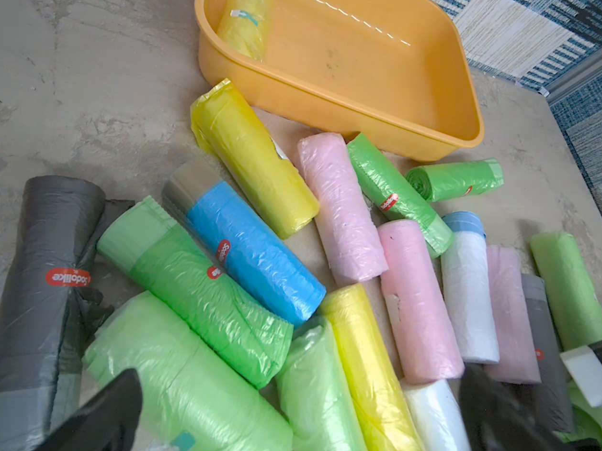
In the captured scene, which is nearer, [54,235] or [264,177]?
[54,235]

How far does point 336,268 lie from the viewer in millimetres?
290

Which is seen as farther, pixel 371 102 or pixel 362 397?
pixel 371 102

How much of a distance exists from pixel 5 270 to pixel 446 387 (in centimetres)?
33.5

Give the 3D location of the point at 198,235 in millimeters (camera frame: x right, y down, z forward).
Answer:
(-78, 6, 248)

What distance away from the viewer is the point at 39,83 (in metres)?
0.255

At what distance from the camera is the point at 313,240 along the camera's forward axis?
12.34 inches

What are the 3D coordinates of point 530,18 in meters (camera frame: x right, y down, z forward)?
(0.400, -0.337, 0.530)

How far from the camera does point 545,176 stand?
1.801 ft

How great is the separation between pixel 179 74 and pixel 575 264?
512 mm

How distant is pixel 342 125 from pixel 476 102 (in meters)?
0.196

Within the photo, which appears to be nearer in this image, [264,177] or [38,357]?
[38,357]

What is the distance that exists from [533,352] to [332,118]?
0.297 m

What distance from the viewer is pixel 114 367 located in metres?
0.186

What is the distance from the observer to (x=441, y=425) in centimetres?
26.9

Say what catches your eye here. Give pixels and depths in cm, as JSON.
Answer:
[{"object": "orange-yellow storage box", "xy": [355, 49], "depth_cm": 43.4}, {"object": "green rolls", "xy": [196, 381], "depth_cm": 19.7}]

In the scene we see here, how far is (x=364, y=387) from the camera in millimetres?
251

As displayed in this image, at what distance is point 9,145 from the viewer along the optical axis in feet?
0.765
